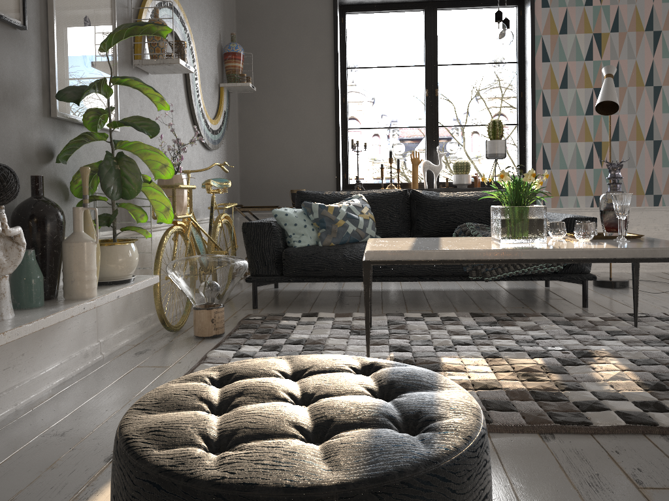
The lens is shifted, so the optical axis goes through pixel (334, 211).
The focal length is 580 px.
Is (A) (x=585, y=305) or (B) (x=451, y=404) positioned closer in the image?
(B) (x=451, y=404)

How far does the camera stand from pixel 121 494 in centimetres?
95

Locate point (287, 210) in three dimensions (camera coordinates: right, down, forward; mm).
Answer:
(-326, -5, 4030)

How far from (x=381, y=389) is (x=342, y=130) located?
455cm

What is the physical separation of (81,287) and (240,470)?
1.42m

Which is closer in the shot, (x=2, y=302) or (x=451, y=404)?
(x=451, y=404)

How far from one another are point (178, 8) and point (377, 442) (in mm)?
3515

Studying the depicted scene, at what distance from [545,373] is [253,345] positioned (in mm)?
1361

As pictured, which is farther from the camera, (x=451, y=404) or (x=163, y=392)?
(x=163, y=392)

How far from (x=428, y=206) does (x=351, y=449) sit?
3438mm

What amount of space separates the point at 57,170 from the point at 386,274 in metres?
2.08

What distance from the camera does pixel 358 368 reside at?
4.58ft

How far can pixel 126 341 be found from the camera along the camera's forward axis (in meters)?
2.98

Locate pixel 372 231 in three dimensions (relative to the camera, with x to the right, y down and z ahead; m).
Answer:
(0.27, 0.15, 4.11)

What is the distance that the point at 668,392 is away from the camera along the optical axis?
2.07m

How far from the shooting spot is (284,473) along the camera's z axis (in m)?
0.86

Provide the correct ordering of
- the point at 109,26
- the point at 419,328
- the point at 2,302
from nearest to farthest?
the point at 2,302, the point at 109,26, the point at 419,328

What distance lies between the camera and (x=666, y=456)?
1621 mm

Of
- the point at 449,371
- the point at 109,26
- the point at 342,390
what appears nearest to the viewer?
the point at 342,390

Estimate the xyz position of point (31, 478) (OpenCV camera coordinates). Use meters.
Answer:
(-0.82, 0.73, 1.57)

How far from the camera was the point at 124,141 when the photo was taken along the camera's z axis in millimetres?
2507

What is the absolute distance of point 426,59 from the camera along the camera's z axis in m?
5.54

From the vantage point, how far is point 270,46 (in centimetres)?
546
